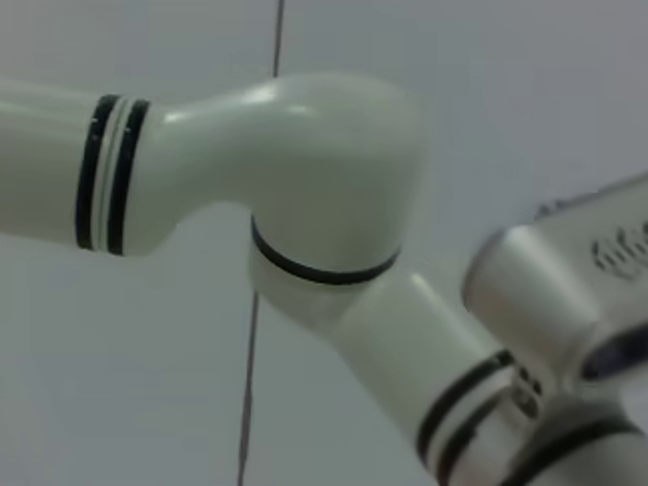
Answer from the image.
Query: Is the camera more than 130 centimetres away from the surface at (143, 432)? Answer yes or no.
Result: No.
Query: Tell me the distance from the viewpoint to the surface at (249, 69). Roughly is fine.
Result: 77 centimetres.
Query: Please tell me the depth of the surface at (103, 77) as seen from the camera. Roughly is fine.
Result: 75 centimetres.
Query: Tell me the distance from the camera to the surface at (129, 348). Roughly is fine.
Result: 76 centimetres.
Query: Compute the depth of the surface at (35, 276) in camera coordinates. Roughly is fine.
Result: 74 centimetres.
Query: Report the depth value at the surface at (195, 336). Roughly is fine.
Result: 76 centimetres.
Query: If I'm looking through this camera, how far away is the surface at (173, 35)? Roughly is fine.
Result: 76 centimetres.
